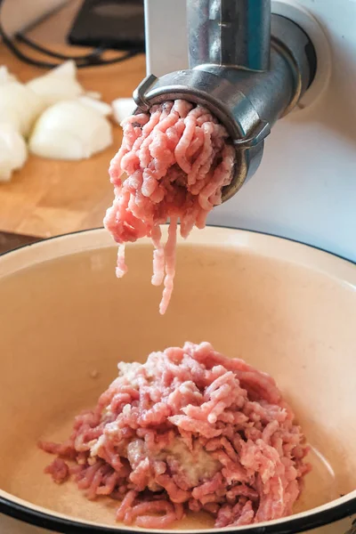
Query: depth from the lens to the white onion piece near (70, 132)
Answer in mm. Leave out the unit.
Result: 812
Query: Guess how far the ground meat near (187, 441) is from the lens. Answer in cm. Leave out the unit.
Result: 56.7
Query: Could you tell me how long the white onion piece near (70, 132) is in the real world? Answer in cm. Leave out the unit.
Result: 6.2
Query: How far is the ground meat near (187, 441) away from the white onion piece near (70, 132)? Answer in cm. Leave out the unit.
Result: 32.6
